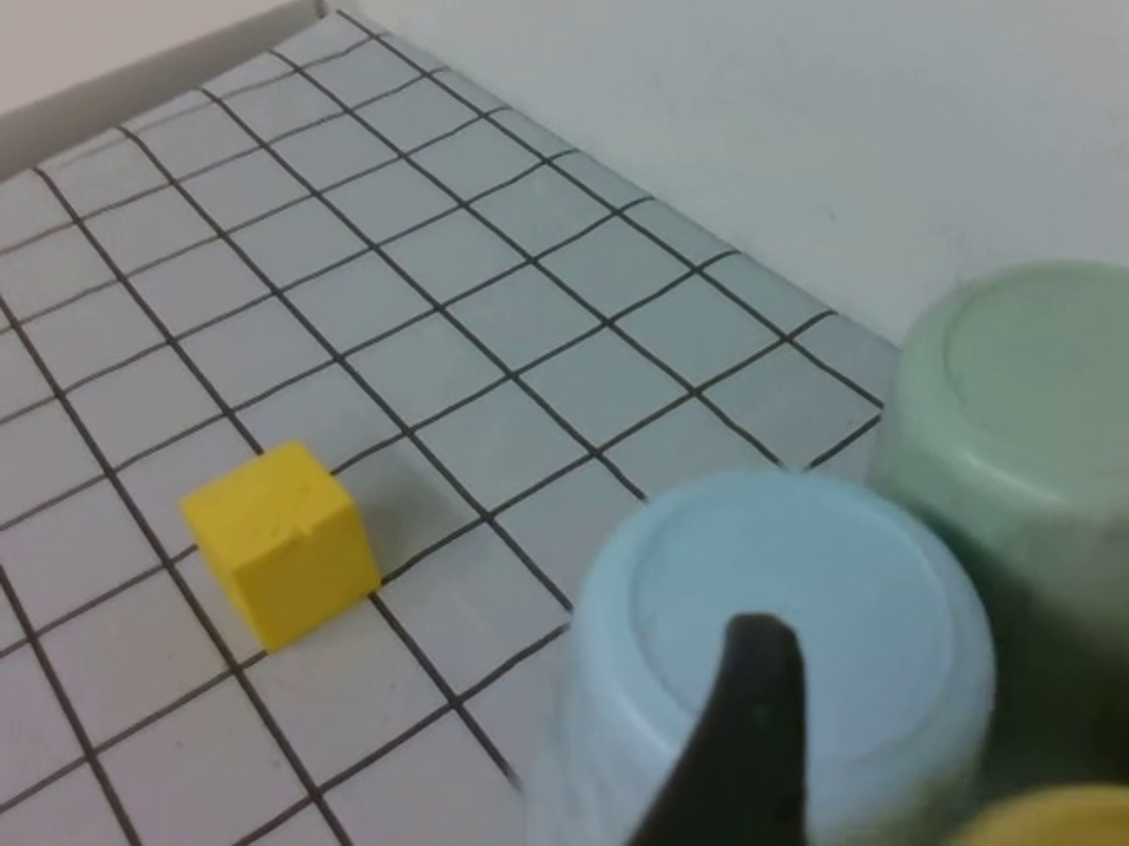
Ignore everything else; how wide is the yellow cube? Reply in plain English.
Answer: The width across the yellow cube works out to 41 millimetres.
Which is closest to the camera between the light blue cup and the yellow cube? Reply in plain English.
Answer: Between the light blue cup and the yellow cube, the lens is nearest to the light blue cup.
